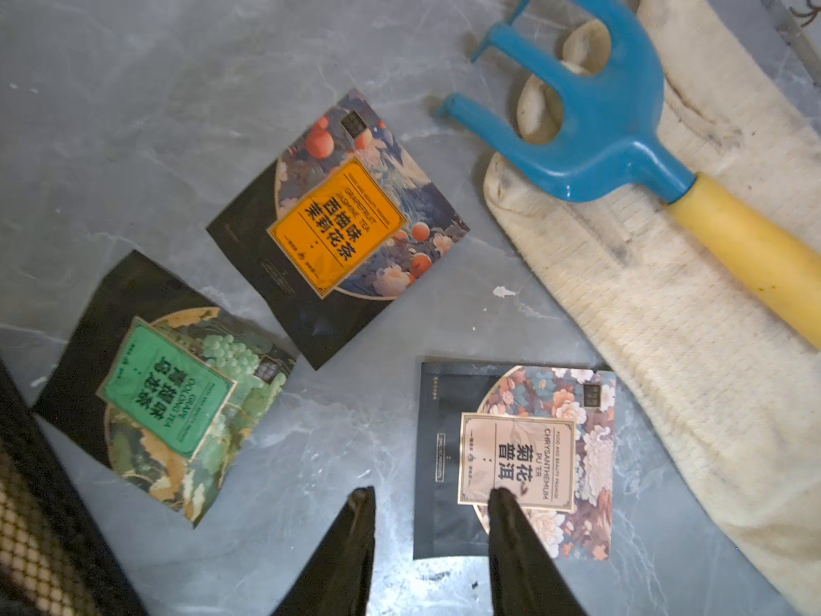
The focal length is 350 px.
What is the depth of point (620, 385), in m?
0.162
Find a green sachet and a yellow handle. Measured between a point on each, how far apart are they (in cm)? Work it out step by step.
Green sachet: at (167, 388), depth ≈ 15.0 cm
Yellow handle: at (785, 271), depth ≈ 13.9 cm
Difference in the image plane ≈ 26.0 cm
Depth difference = 15.0 − 13.9 = 1.1 cm
Distance = √(difference in the image plane² + depth difference²) = √(26.0² + 1.1²) = 26.0 cm
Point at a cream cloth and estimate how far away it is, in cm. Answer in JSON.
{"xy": [696, 347], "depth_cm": 16.0}
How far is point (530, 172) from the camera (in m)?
0.140
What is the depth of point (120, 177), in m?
0.158
